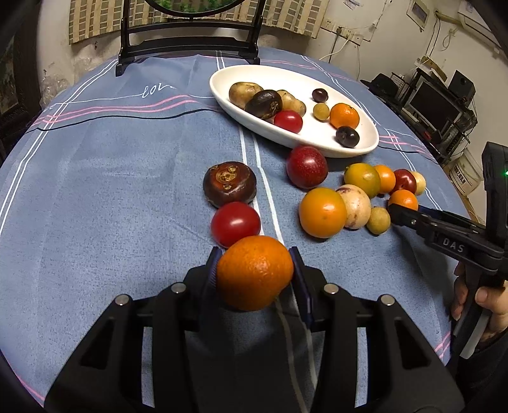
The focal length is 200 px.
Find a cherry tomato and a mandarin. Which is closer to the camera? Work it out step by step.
Cherry tomato: at (236, 223), depth ≈ 11.8 cm
Mandarin: at (254, 273), depth ≈ 8.6 cm
Comparison: 8.6 < 11.8
Answer: mandarin
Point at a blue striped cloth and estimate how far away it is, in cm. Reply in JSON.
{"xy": [126, 158], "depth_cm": 15.7}
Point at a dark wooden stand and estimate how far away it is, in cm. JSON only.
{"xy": [190, 44], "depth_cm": 35.9}
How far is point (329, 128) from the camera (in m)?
0.255
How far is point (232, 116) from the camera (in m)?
0.196
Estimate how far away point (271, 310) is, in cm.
11.1
